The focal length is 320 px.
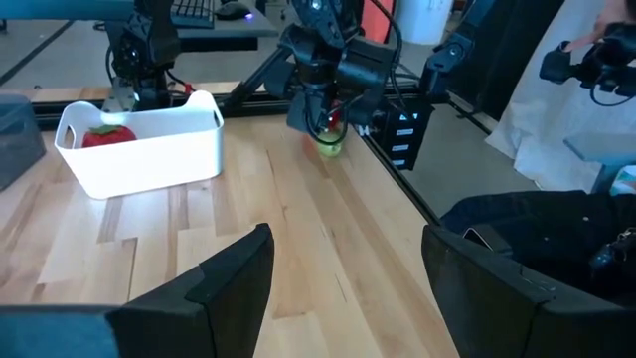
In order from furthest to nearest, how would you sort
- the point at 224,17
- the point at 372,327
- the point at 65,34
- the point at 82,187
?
the point at 65,34 → the point at 224,17 → the point at 82,187 → the point at 372,327

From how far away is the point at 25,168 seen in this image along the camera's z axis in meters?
0.448

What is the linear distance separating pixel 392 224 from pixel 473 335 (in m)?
0.363

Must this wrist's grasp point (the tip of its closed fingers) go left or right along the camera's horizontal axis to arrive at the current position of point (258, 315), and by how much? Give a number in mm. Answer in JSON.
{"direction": "left", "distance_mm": 27}

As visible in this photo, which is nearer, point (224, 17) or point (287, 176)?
point (287, 176)

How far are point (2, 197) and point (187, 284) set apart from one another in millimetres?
512

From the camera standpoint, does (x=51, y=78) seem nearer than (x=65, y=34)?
Yes

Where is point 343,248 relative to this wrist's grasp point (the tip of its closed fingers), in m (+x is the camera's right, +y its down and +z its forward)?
(0.018, 0.061, 0.286)

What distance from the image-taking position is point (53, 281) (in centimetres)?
32.4

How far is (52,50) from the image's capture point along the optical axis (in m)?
3.076

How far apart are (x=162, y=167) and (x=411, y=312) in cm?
34.8

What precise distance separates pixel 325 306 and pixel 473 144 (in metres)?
2.442

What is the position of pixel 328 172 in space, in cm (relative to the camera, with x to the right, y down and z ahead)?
(1.2, -1.6, 51.5)

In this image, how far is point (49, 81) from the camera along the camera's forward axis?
8.433 ft

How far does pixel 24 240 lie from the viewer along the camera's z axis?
360 mm

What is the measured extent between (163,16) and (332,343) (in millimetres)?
521

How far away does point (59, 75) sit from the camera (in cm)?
266.5

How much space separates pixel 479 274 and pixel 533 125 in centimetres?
252.1

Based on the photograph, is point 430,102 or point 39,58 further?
point 39,58

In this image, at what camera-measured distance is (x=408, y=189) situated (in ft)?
1.630

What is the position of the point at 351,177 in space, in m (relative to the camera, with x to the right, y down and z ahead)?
(0.048, -0.008, 0.511)

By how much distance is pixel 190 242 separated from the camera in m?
0.381

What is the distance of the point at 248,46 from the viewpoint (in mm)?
938

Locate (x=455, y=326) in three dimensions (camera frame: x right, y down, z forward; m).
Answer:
(0.036, 0.038, 0.084)

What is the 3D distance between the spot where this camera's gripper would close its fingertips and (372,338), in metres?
0.242

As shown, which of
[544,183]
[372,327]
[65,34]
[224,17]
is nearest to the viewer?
[372,327]

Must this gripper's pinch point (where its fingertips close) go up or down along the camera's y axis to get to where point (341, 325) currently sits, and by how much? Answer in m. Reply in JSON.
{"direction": "down", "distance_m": 0.122}
